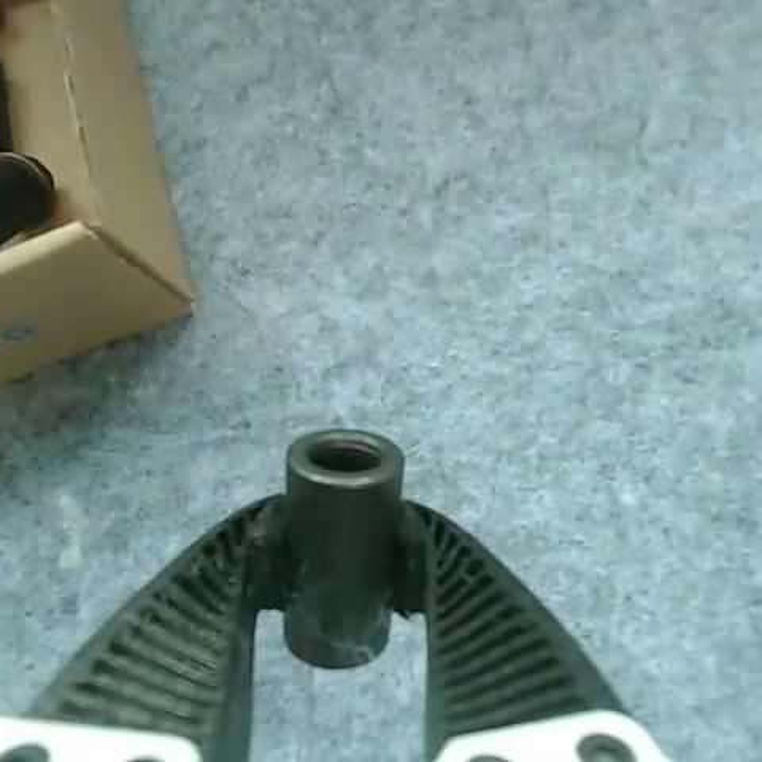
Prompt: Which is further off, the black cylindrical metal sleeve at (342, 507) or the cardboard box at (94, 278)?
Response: The cardboard box

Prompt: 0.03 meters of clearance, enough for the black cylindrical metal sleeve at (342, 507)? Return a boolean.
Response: True

